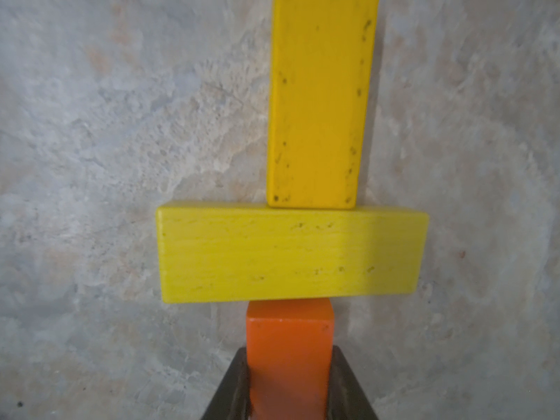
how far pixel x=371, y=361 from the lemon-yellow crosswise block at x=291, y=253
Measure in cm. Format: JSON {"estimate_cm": 7.8}
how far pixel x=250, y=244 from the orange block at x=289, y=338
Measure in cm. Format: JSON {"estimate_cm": 3.2}
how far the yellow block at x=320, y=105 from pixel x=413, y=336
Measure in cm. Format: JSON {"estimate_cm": 11.1}
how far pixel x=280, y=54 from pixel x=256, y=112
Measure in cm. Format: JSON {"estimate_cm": 1.9}
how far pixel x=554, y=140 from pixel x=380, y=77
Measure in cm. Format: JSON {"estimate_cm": 9.2}
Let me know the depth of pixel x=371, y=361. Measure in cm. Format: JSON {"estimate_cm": 11.1}
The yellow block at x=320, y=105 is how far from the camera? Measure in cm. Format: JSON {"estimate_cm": 7.4}
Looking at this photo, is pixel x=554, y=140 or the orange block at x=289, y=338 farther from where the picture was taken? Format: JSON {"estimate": "pixel x=554, y=140"}
